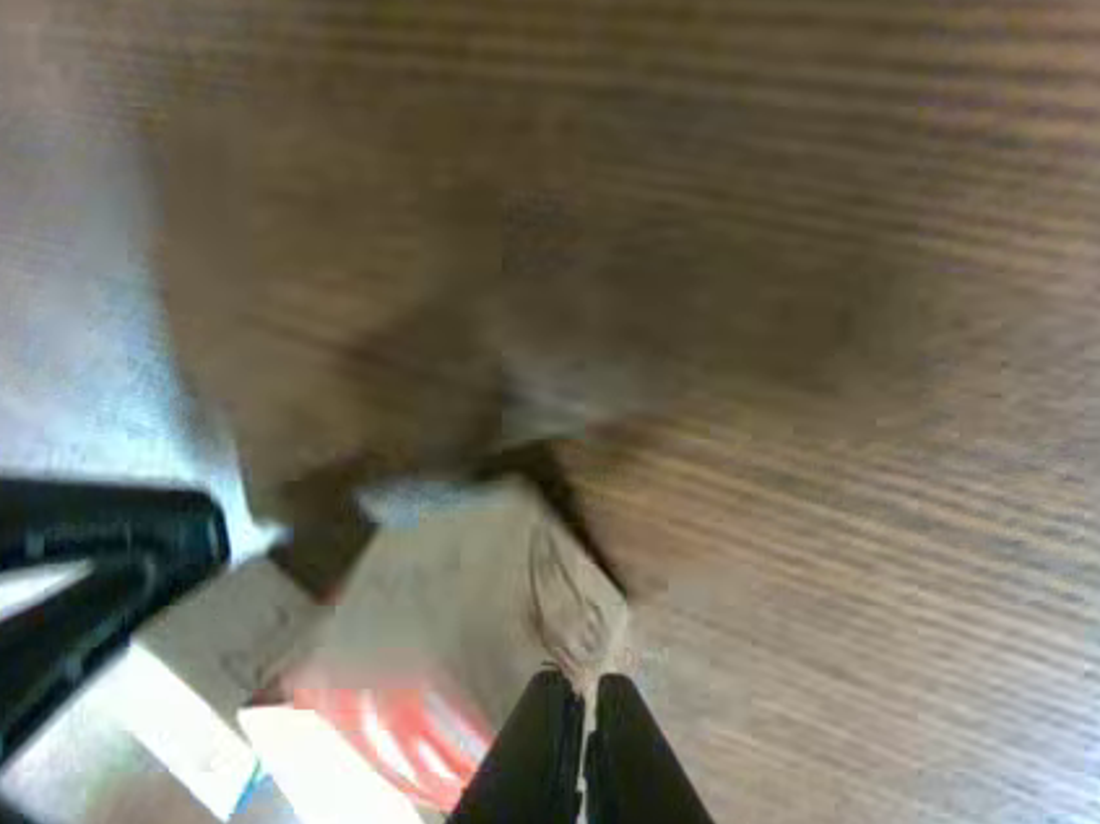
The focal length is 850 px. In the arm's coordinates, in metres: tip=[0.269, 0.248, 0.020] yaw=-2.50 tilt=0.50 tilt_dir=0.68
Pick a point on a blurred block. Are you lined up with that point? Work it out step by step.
Blurred block: at (443, 630)
Going straight down, the gripper lands at: (679, 573)
Offset right in the image ~ -0.019 m
Offset up in the image ~ 0.003 m
Image right, in the arm's axes = (cos(yaw), sin(yaw)) = (cos(-2.50), sin(-2.50)) = (-0.801, -0.598)
Image up, in the arm's axes = (-sin(yaw), cos(yaw)) = (0.598, -0.801)
Move = offset right * image right + offset up * image up = -0.019 * (-0.801, -0.598) + 0.003 * (0.598, -0.801) = (0.017, 0.009) m
Goal = tip + move = (0.269, 0.248) + (0.017, 0.009) = (0.286, 0.257) m
Length of the move = sqrt(0.017**2 + 0.009**2) = 0.019 m
Lined up (within 0.02 m)? 0.019 < 0.02, so yes
